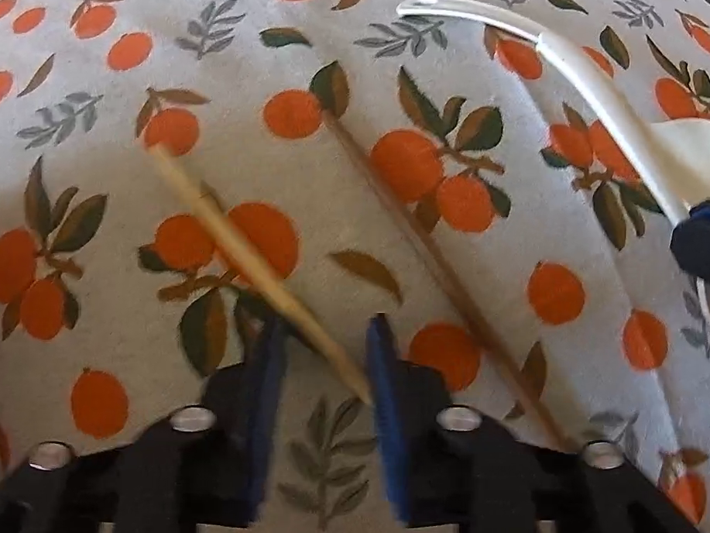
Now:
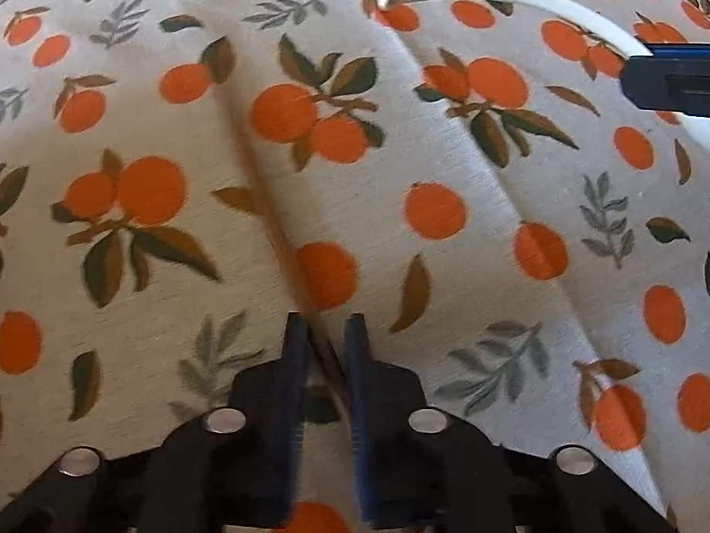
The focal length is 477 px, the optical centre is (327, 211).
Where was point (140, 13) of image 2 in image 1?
[235, 18]
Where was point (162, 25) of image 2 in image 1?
[262, 37]
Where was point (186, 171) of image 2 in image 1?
[299, 225]
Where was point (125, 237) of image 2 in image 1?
[228, 298]
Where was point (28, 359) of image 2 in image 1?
[112, 424]
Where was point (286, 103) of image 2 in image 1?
[409, 154]
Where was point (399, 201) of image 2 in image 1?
[523, 281]
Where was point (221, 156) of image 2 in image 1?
[338, 211]
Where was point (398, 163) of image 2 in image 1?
[523, 238]
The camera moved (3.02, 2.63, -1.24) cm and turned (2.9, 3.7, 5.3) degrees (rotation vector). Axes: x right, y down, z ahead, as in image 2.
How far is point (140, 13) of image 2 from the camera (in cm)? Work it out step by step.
Match in image 1: (235, 18)
Lens distortion: too large to triangulate
Depth by eye ≈ 19.7 cm
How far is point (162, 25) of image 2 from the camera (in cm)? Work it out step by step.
Match in image 1: (262, 37)
Lens distortion: too large to triangulate
Depth by eye ≈ 19.2 cm
